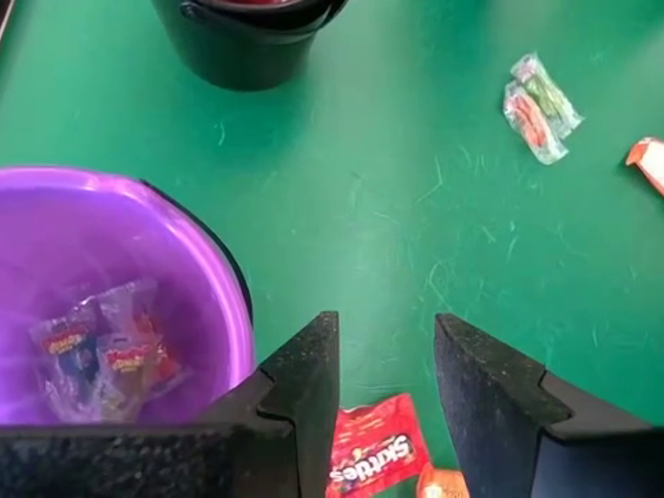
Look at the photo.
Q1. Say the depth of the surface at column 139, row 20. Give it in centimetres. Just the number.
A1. 34.7

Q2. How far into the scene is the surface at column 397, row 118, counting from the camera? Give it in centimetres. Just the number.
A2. 37.0

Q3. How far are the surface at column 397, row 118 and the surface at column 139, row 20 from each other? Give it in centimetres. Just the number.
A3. 21.4

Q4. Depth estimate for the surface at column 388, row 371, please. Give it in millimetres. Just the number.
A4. 329

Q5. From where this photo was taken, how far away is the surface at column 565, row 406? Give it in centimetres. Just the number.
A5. 6.1

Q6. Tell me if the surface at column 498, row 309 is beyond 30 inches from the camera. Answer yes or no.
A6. No

